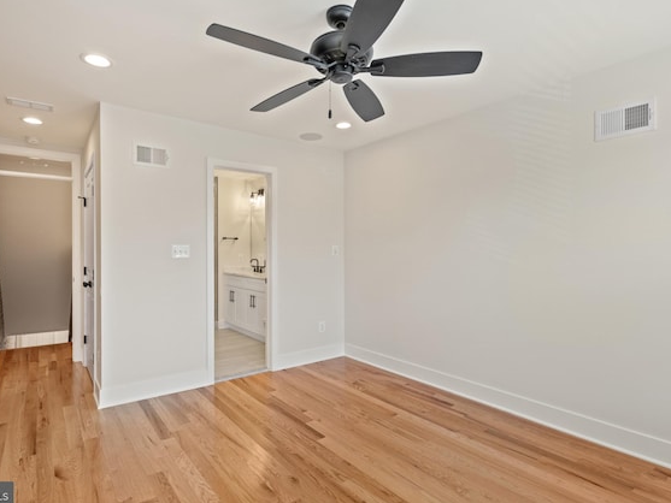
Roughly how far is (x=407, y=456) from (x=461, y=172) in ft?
7.80

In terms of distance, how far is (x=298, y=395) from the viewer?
3420 mm

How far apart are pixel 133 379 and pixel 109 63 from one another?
247cm

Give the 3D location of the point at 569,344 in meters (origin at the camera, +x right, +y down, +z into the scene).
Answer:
(1.67, 0.67, 2.85)

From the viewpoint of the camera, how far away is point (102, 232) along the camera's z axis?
307cm

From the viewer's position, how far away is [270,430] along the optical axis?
9.02 ft

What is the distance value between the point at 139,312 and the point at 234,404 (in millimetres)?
1149

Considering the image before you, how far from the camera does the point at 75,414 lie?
2.92 metres

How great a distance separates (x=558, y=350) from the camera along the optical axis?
9.54 ft

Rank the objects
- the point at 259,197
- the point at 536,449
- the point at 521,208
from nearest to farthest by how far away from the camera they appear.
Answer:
the point at 536,449 → the point at 521,208 → the point at 259,197

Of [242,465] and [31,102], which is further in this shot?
[31,102]

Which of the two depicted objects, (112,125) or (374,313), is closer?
(112,125)

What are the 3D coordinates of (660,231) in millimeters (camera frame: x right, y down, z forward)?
(1992, -123, 2472)

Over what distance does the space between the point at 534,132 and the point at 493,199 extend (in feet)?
1.89

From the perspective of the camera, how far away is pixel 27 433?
8.48 ft

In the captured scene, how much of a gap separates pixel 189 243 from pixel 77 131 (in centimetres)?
169

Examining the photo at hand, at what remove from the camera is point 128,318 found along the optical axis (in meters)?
3.20

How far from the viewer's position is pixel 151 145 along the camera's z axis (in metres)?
3.32

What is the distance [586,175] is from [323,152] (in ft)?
8.77

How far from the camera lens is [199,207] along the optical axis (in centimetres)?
358

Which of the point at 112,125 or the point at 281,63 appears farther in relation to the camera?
the point at 112,125

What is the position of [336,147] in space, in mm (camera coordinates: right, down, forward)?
(6, -1232, 4548)

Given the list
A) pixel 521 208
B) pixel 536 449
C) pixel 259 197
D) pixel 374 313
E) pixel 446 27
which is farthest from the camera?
pixel 259 197
